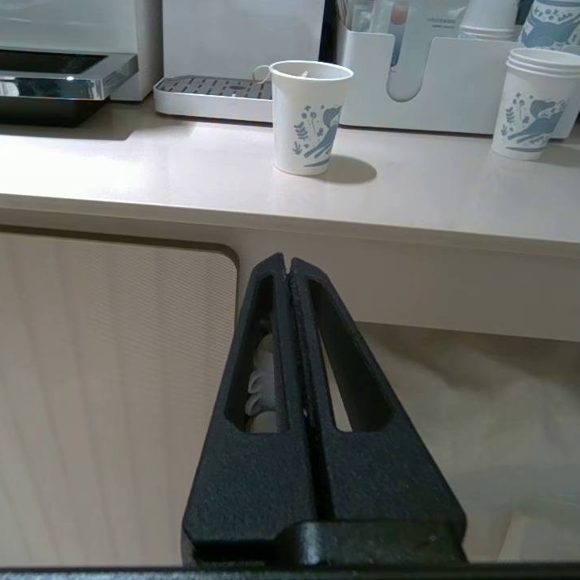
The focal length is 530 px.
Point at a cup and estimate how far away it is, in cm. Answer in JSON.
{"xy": [311, 83], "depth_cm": 44.5}
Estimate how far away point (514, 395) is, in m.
0.701
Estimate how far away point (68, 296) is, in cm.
49.2
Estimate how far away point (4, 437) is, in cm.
62.5
